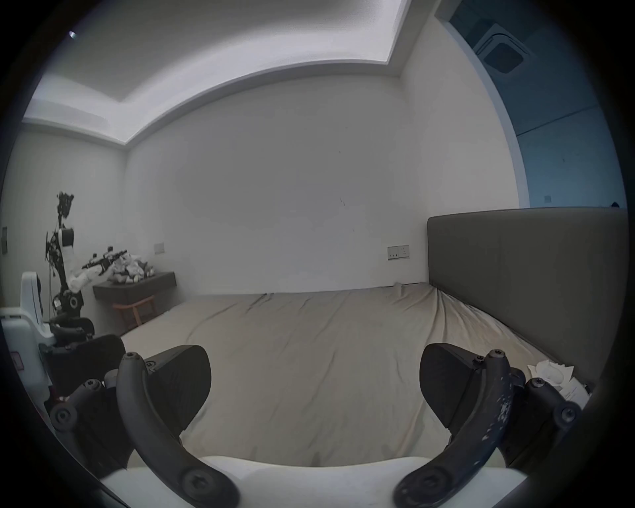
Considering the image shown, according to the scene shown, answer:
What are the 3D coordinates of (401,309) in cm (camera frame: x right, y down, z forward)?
(46.1, 30.1, 93.9)

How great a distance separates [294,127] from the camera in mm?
1247

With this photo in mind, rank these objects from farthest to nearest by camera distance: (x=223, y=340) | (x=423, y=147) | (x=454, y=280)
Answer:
(x=423, y=147) → (x=454, y=280) → (x=223, y=340)

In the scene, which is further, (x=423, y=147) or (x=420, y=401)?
(x=423, y=147)

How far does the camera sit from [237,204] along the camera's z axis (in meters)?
1.35

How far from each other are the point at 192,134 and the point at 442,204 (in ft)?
7.29

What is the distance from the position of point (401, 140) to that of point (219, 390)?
1.83 metres

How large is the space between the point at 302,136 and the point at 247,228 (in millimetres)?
832

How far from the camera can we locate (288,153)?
1.28 meters

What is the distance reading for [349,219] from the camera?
1.32 m

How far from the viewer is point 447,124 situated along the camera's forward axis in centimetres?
79.4

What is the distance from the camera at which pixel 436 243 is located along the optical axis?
1.14 metres

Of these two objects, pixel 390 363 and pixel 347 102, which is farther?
pixel 347 102

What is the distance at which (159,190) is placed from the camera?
1.38 m

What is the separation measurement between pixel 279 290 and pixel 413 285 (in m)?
1.03

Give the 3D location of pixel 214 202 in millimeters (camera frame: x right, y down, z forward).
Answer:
(-847, -428, 1362)

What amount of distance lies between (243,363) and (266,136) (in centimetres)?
151.4

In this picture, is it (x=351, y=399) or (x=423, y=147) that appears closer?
(x=351, y=399)

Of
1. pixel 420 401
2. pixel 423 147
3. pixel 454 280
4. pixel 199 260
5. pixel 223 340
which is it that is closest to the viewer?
pixel 420 401

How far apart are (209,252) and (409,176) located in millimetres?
1728

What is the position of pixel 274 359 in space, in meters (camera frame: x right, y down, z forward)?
(-0.166, 0.402, 0.632)

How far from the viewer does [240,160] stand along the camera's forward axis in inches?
51.34

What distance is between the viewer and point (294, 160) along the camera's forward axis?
128.6 centimetres
